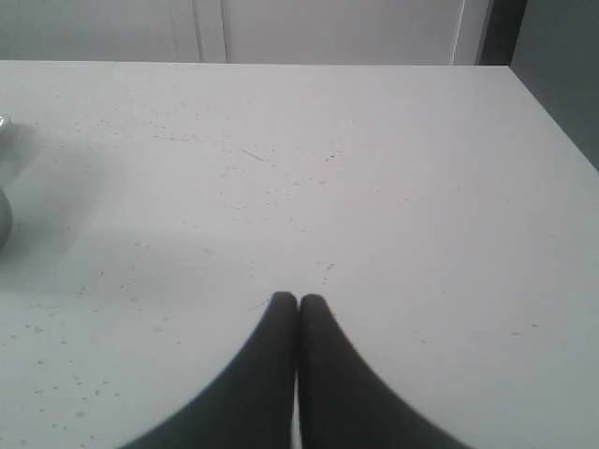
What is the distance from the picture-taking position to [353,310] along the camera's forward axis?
0.330 m

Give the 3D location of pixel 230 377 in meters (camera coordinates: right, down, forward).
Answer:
(-0.011, 0.028, 0.077)

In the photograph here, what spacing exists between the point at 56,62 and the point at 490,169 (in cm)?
65.5

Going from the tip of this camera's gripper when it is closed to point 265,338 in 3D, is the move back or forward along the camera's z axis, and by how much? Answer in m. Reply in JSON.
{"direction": "back", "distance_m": 0.030}

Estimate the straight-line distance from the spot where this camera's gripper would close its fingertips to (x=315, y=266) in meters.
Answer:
0.246

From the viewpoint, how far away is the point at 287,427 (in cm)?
6.4

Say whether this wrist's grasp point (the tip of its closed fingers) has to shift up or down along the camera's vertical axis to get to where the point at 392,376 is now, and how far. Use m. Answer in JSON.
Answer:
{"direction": "down", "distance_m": 0.075}

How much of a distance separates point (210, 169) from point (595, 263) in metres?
0.352

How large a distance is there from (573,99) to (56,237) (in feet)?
2.625

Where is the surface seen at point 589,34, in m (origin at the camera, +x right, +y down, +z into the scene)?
(0.464, -0.273, 0.743)

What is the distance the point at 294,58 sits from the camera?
1153 millimetres

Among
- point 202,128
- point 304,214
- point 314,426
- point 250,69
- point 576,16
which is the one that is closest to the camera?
point 314,426

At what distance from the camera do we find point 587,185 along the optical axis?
1.484ft

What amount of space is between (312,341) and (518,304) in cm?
29.5

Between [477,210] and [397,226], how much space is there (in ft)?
0.265

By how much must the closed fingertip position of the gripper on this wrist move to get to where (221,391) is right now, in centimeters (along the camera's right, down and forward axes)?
(-1.1, -0.3, -4.8)

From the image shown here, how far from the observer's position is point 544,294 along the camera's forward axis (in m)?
0.343

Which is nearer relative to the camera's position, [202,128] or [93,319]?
[93,319]

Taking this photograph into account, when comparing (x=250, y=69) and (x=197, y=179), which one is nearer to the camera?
(x=197, y=179)

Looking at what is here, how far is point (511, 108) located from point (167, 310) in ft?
1.583

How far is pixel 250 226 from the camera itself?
0.401 metres

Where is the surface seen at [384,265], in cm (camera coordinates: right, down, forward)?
(6.8, 4.8, 36.6)

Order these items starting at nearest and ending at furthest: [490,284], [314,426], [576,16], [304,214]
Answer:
1. [314,426]
2. [490,284]
3. [304,214]
4. [576,16]

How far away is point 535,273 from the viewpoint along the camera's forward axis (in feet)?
1.179

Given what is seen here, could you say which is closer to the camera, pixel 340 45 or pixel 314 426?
pixel 314 426

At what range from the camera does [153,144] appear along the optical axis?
20.27 inches

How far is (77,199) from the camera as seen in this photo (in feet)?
1.418
